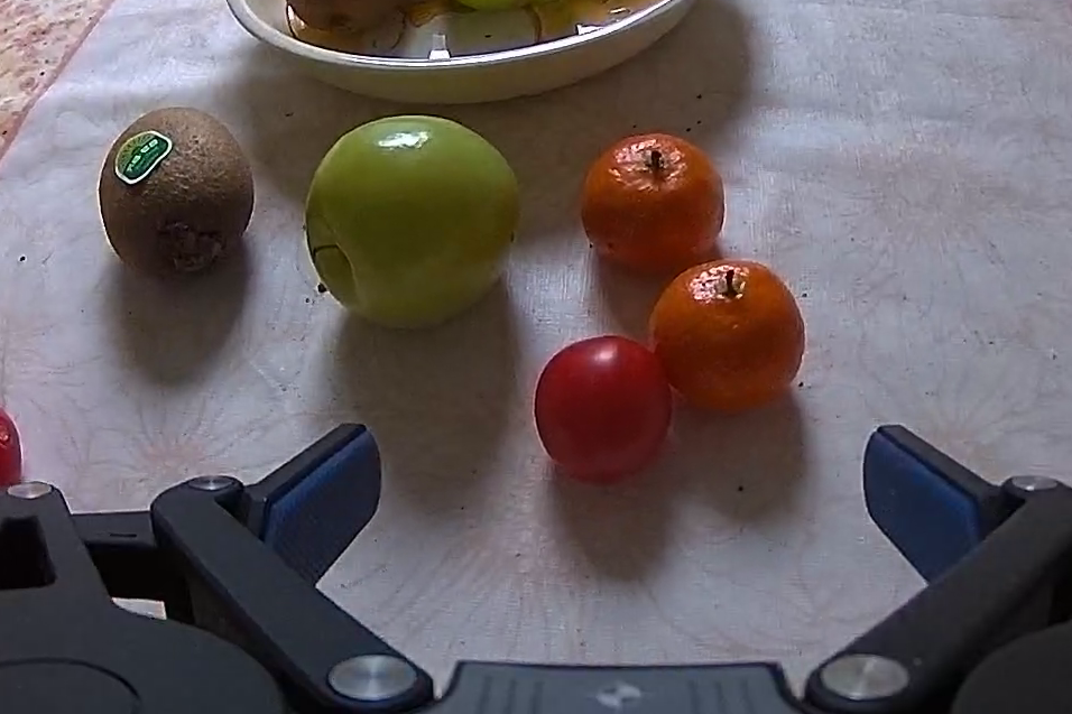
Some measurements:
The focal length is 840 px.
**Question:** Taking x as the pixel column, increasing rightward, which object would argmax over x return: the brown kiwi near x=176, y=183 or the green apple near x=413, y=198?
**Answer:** The green apple.

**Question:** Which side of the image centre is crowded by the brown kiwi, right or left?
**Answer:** Left.

